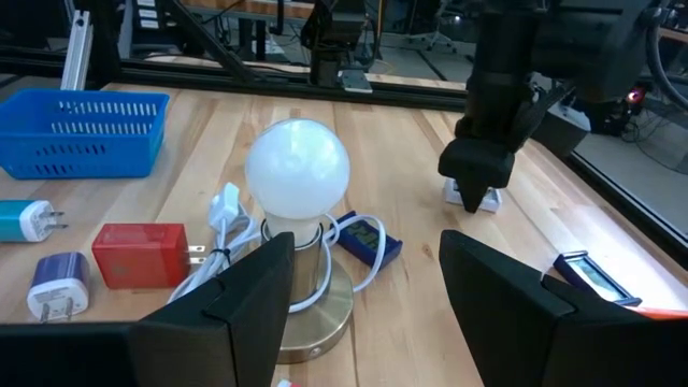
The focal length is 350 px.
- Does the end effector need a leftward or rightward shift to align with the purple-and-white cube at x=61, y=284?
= left
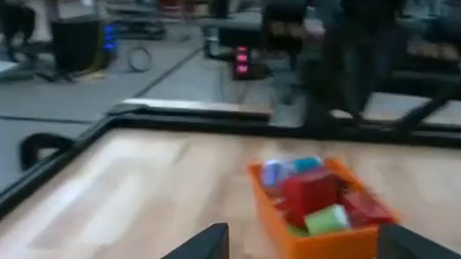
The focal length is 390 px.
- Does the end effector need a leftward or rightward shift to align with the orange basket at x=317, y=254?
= right
